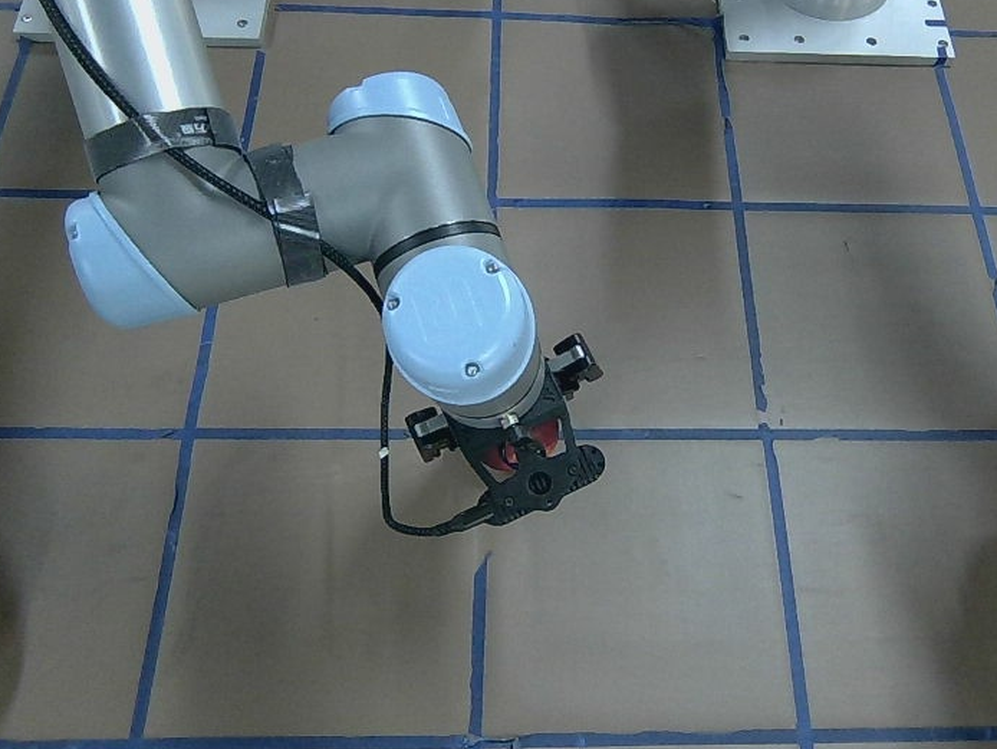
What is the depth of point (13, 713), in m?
0.727
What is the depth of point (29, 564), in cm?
78.0
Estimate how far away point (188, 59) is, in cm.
53.9
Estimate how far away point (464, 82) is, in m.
1.037
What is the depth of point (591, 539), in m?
0.811
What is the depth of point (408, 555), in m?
0.801
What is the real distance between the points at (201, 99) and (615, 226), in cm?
48.7
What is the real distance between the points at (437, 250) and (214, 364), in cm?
43.9
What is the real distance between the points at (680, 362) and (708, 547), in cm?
16.5
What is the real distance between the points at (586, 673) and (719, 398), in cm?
25.5
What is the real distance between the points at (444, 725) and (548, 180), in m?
0.500
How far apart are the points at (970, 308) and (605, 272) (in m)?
0.344
